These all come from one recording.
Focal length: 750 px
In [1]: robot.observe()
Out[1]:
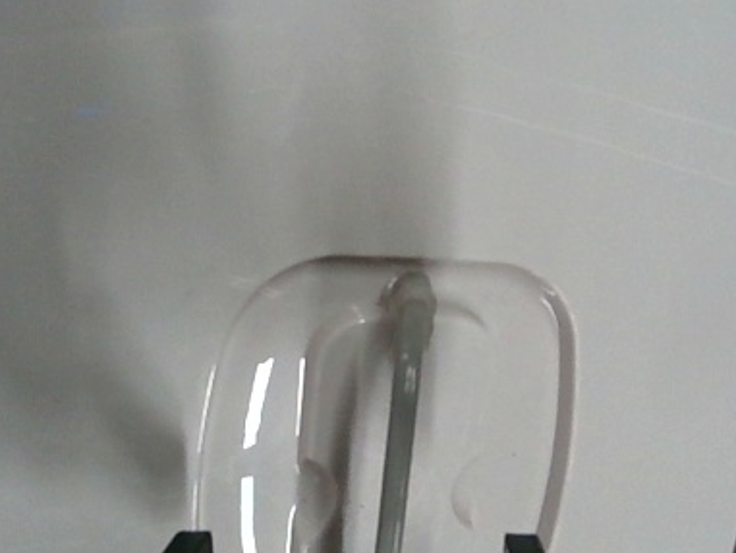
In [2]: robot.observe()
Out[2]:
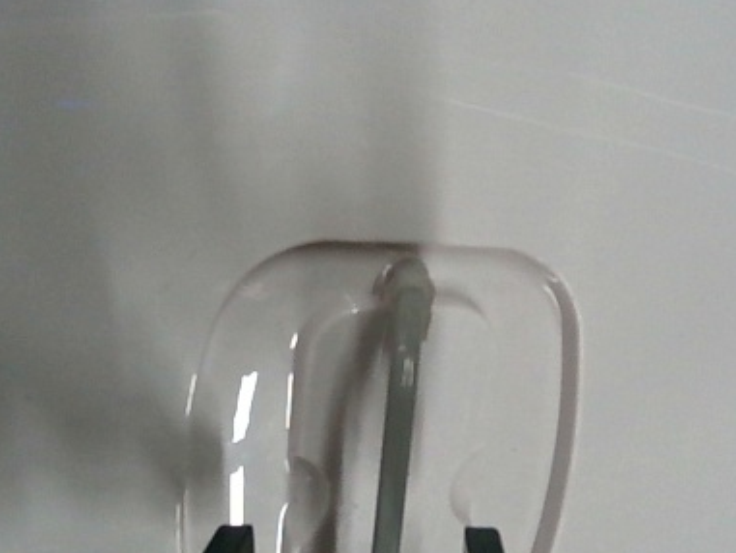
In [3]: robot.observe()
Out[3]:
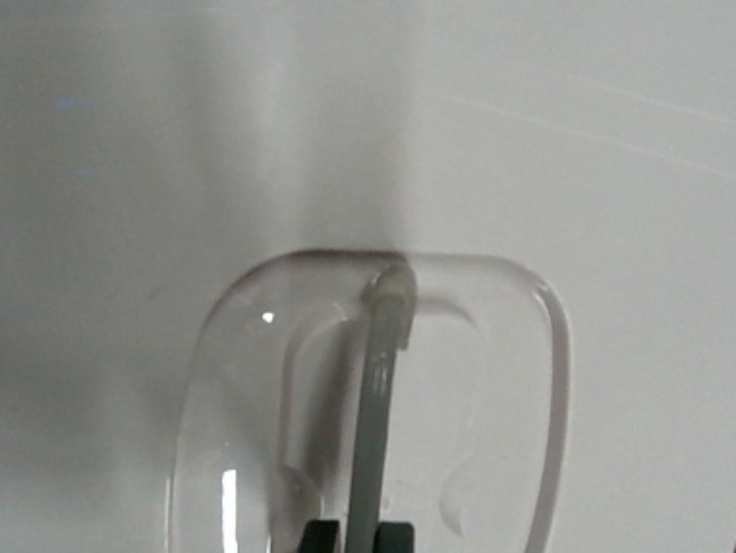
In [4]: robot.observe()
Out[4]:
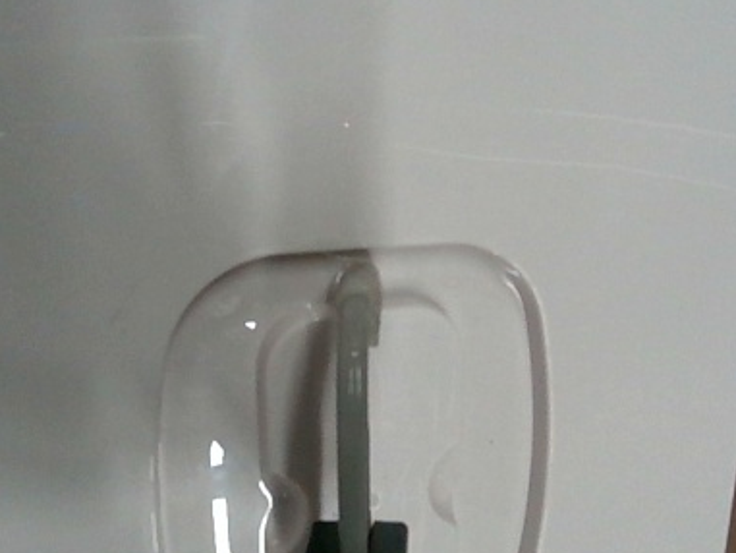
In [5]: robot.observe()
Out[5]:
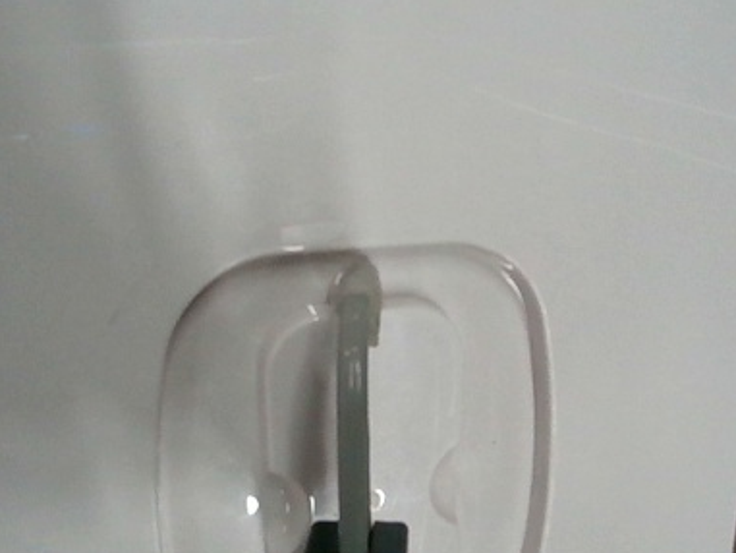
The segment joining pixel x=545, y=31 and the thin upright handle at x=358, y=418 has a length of 3.9 inches.
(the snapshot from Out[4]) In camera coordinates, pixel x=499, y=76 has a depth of 6.6 inches.
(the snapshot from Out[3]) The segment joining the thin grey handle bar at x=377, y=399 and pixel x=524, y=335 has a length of 1.7 inches.
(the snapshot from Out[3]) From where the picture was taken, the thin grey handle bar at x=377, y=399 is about 6.5 inches away.
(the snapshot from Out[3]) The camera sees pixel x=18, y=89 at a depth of 5.4 inches.
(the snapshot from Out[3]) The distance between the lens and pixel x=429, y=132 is 6.3 inches.
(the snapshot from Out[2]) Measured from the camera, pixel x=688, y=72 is 6.9 inches away.
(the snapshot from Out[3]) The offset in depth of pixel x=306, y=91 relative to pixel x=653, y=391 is -1.8 inches.
